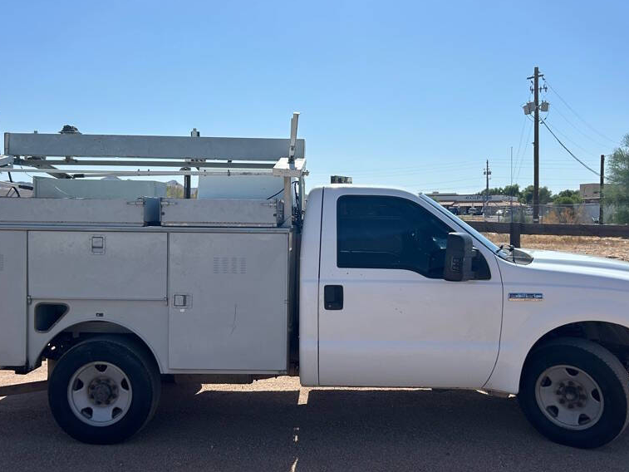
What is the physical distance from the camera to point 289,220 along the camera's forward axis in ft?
16.7

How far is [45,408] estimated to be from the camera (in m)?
5.96

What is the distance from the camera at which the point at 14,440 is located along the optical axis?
516 centimetres

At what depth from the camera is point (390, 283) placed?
16.2ft

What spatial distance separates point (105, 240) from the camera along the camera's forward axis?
4.95 metres

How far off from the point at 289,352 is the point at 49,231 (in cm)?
212

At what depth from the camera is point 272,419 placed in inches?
224

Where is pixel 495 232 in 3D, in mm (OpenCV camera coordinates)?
(3983, -83, 13866)

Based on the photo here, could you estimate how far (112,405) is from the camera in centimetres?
506

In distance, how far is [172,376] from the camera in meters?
5.40

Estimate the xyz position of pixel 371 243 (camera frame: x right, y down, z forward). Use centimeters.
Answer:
(46, 6, 507)

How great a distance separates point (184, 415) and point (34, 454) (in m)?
1.34

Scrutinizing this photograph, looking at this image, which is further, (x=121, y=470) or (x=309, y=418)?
(x=309, y=418)

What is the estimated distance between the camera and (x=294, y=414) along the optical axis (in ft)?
19.0

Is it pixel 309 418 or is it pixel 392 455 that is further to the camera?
pixel 309 418

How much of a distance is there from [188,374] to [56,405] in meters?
1.02

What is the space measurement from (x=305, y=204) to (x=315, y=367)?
1.34 m

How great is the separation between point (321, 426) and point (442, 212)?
211 centimetres

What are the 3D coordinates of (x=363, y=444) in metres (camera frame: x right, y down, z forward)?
(0.39, 1.65, 5.04)

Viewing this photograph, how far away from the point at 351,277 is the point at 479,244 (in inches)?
41.5
